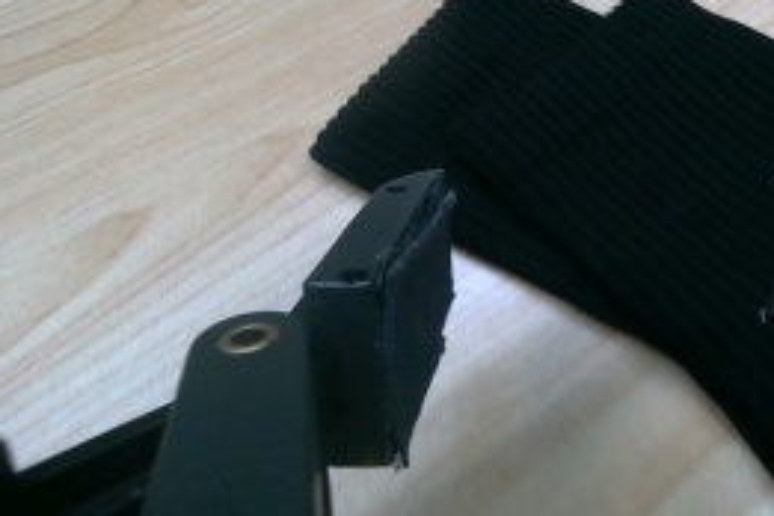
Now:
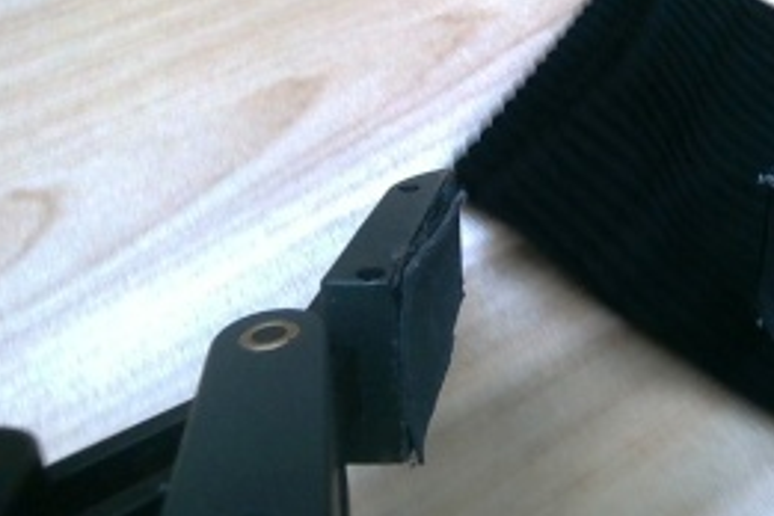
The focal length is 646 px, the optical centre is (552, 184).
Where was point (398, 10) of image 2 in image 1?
[224, 136]
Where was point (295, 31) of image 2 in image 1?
[126, 167]
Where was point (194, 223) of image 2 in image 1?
[18, 362]
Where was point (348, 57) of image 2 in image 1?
[175, 186]
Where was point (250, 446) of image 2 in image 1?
on the gripper
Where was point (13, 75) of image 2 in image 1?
out of view
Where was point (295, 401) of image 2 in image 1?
on the gripper
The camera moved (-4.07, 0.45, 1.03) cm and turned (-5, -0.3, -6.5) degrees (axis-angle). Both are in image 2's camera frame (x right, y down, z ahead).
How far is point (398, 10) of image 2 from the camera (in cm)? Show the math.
Same point in image 1: (224, 136)
Lens distortion: small
With the camera's turn undone = (224, 136) rotated by (5, 0.3, 6.5) degrees = (235, 42)
Disparity in x = 235 - 398 = -163 px
Pixels from centre = 235 - 552 = -317 px
Depth = (focal length * move right - pixels from centre * move ahead) / disparity = (646 * (-4.07) - (-317) * 1.03) / (-163) = (-2629.22 - (-326.51)) / (-163) = -2302.71 / (-163) = 14.1 cm
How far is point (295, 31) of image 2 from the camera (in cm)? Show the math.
Same point in image 1: (126, 167)
Lens distortion: small
With the camera's turn undone = (126, 167) rotated by (5, 0.3, 6.5) degrees = (135, 62)
Disparity in x = 135 - 295 = -160 px
Pixels from centre = 135 - 552 = -417 px
Depth = (focal length * move right - pixels from centre * move ahead) / disparity = (646 * (-4.07) - (-417) * 1.03) / (-160) = (-2629.22 - (-429.51)) / (-160) = -2199.71 / (-160) = 13.7 cm
